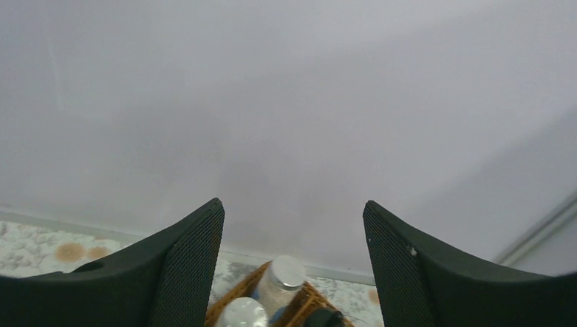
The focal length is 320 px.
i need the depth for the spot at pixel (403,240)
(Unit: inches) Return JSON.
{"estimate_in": 3.8}
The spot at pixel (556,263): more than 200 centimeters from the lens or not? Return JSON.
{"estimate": false}
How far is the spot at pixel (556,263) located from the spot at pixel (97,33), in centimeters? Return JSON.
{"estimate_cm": 95.1}
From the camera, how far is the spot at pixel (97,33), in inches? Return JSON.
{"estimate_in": 15.7}
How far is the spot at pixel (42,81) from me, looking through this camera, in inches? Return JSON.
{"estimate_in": 16.9}
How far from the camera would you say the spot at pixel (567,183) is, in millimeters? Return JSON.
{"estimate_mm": 639}
